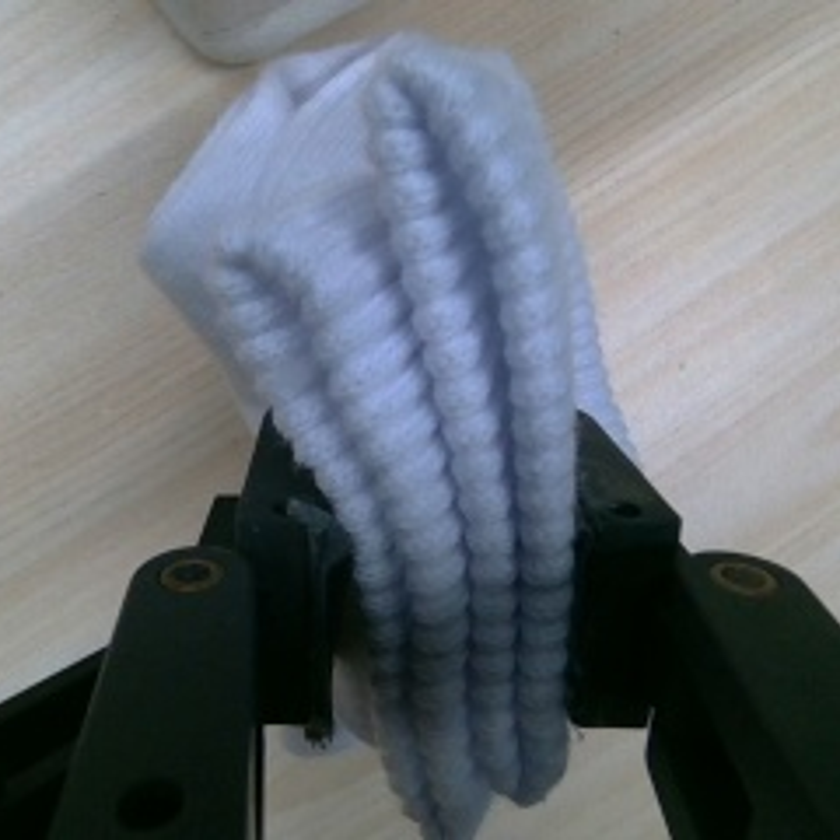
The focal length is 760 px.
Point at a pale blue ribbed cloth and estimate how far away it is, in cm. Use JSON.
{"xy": [421, 306], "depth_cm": 7.7}
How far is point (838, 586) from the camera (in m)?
0.171
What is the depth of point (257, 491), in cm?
8.5
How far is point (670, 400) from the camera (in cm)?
16.2
